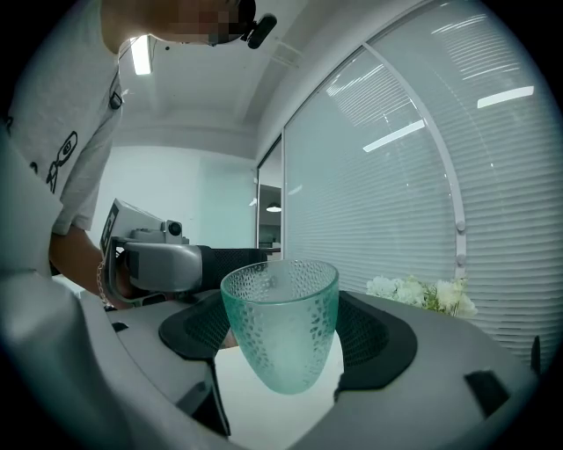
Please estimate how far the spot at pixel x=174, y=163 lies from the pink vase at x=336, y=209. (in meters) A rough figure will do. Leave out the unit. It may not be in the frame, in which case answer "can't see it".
can't see it

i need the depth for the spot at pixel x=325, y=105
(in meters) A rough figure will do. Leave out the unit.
0.8

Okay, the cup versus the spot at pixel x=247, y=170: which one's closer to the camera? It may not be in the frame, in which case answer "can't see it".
cup

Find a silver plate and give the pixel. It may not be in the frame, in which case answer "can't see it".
can't see it

